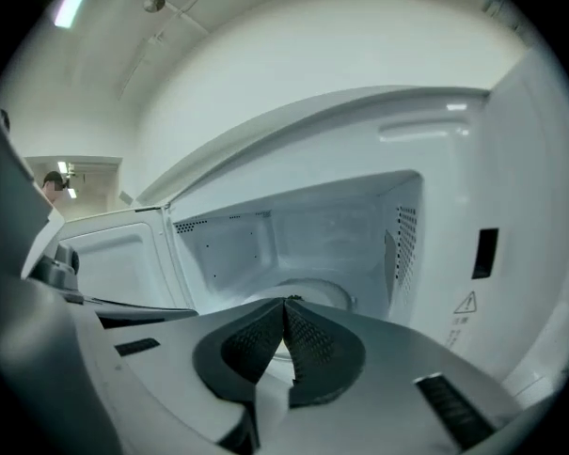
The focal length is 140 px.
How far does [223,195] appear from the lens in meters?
0.104

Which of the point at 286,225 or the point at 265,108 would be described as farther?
the point at 265,108

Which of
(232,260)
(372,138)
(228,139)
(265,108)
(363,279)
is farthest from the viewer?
(228,139)

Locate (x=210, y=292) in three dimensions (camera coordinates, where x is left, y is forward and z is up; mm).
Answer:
(145, 244, -127)

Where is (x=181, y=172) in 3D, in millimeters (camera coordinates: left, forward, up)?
(940, 1100, 506)

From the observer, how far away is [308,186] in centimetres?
6.7

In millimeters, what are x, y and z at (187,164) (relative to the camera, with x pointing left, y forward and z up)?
(812, 1009, 525)

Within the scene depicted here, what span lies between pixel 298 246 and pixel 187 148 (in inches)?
44.98

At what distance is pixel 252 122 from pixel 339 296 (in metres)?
0.886

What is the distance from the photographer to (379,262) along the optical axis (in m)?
0.278

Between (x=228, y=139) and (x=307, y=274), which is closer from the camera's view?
(x=307, y=274)

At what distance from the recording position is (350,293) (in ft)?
0.787

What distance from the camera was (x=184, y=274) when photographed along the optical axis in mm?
208

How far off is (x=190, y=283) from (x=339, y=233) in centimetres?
32.9

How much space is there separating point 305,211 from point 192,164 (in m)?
1.144

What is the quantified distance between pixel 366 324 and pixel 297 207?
0.332 meters

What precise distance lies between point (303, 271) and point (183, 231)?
0.293 meters

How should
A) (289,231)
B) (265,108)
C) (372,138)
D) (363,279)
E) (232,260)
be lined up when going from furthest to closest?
(265,108) > (289,231) > (232,260) > (363,279) > (372,138)

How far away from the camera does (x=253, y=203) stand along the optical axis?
0.312 feet

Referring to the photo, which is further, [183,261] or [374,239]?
[374,239]

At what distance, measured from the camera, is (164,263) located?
0.606 ft

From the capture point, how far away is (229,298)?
0.270m

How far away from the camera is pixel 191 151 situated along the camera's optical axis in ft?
2.875
